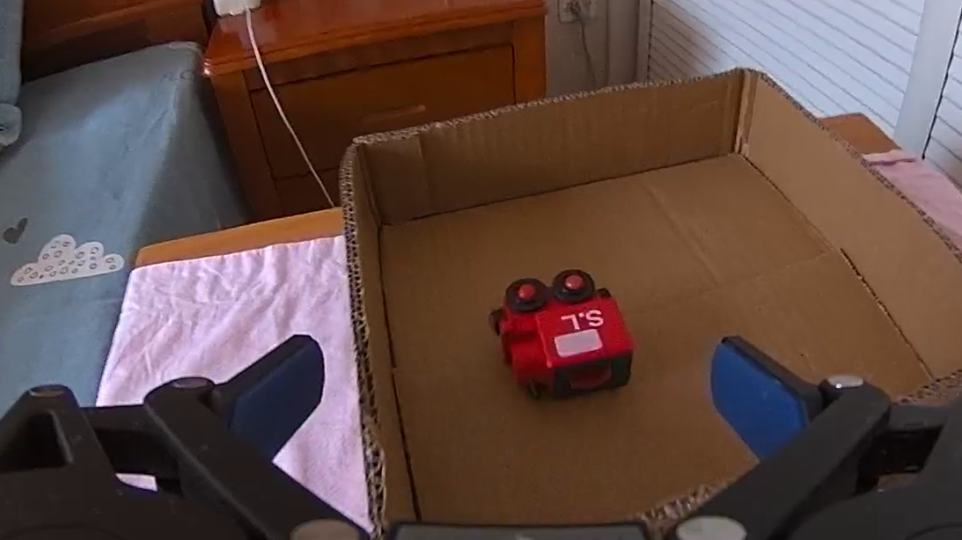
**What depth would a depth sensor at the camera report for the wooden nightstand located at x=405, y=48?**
about 85.9cm

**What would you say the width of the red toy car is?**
about 5.2cm

